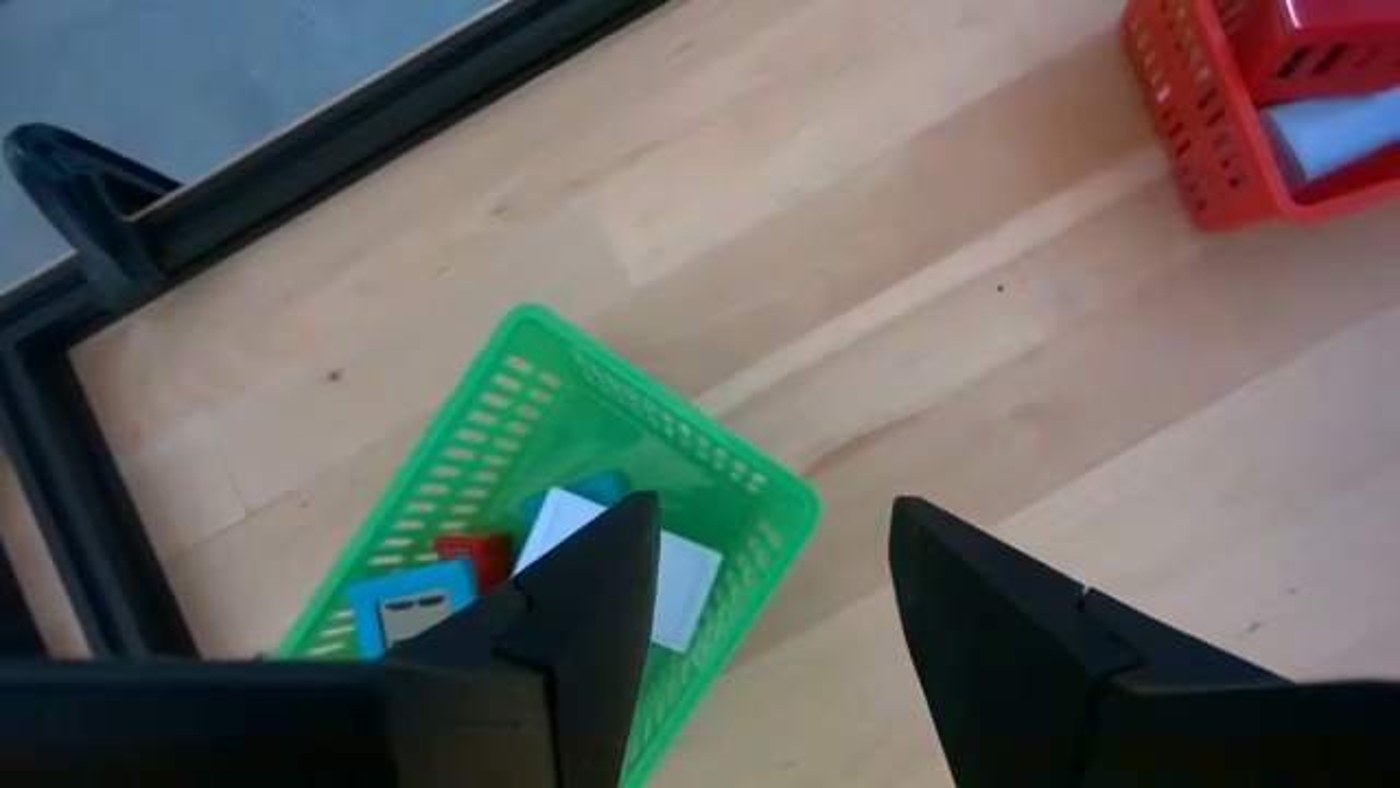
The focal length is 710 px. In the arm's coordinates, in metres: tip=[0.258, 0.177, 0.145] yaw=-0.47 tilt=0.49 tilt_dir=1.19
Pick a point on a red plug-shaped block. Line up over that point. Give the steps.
Red plug-shaped block: at (484, 548)
Spot straight below the gripper: (756, 511)
Error right in the image ~ -0.092 m
Error up in the image ~ -0.012 m
Image right, in the arm's axes = (cos(yaw), sin(yaw)) = (cos(-0.47), sin(-0.47)) = (0.892, -0.453)
Image up, in the arm's axes = (-sin(yaw), cos(yaw)) = (0.453, 0.892)
Move = error right * image right + error up * image up = -0.092 * (0.892, -0.453) + (-0.012) * (0.453, 0.892) = (-0.087, 0.031) m
New position = tip + move = (0.258, 0.177) + (-0.087, 0.031) = (0.171, 0.208) m
Length of the move = sqrt((-0.087)**2 + 0.031**2) = 0.092 m
Already lined up (within 0.02 m)? 0.092 >= 0.02, so no
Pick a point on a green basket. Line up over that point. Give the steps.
Green basket: at (556, 414)
Spot straight below the gripper: (756, 511)
Error right in the image ~ -0.074 m
Error up in the image ~ 0.036 m
Image right, in the arm's axes = (cos(yaw), sin(yaw)) = (cos(-0.47), sin(-0.47)) = (0.892, -0.453)
Image up, in the arm's axes = (-sin(yaw), cos(yaw)) = (0.453, 0.892)
Move = error right * image right + error up * image up = -0.074 * (0.892, -0.453) + 0.036 * (0.453, 0.892) = (-0.050, 0.066) m
New position = tip + move = (0.258, 0.177) + (-0.050, 0.066) = (0.208, 0.243) m
Length of the move = sqrt((-0.050)**2 + 0.066**2) = 0.083 m
Already lined up (within 0.02 m)? 0.083 >= 0.02, so no
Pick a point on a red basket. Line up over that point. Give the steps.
Red basket: at (1204, 110)
Spot straight below the gripper: (756, 511)
Error right in the image ~ 0.146 m
Error up in the image ~ 0.128 m
Image right, in the arm's axes = (cos(yaw), sin(yaw)) = (cos(-0.47), sin(-0.47)) = (0.892, -0.453)
Image up, in the arm's axes = (-sin(yaw), cos(yaw)) = (0.453, 0.892)
Move = error right * image right + error up * image up = 0.146 * (0.892, -0.453) + 0.128 * (0.453, 0.892) = (0.188, 0.048) m
New position = tip + move = (0.258, 0.177) + (0.188, 0.048) = (0.446, 0.225) m
Length of the move = sqrt(0.188**2 + 0.048**2) = 0.194 m
Already lined up (within 0.02 m)? 0.194 >= 0.02, so no
